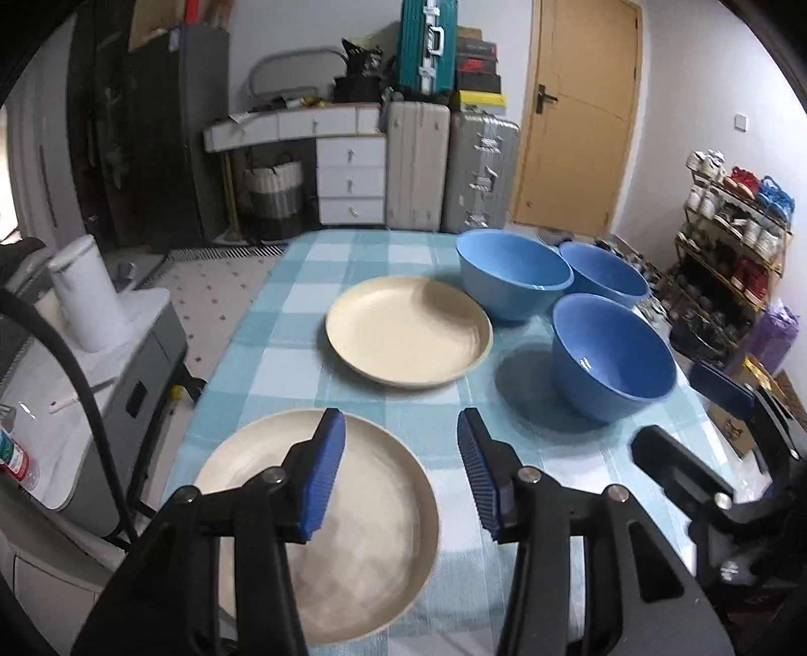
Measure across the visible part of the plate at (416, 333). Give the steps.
Real size: about 19.5 cm
Edge pixels: (327, 332), (492, 332)
Size in pixels = 492 - 327 = 165 px
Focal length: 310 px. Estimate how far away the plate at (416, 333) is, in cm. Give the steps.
Distance = focal length * real size / size in pixels = 310 * 19.5 / 165 = 36.6 cm
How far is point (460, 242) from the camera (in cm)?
40.9
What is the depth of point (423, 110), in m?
1.17
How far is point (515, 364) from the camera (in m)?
0.36
